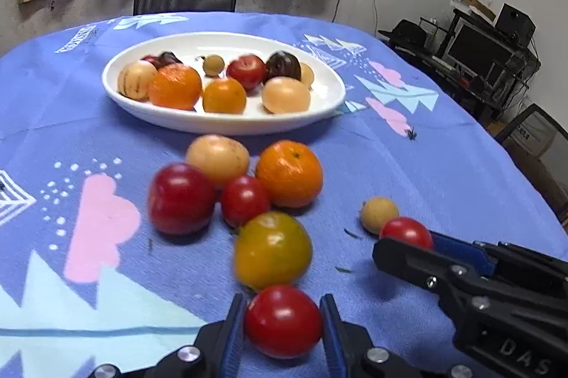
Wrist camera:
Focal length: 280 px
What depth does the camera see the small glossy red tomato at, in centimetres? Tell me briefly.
About 10.1 cm.

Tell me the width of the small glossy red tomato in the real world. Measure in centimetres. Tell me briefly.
Around 3.1 cm, I'd say.

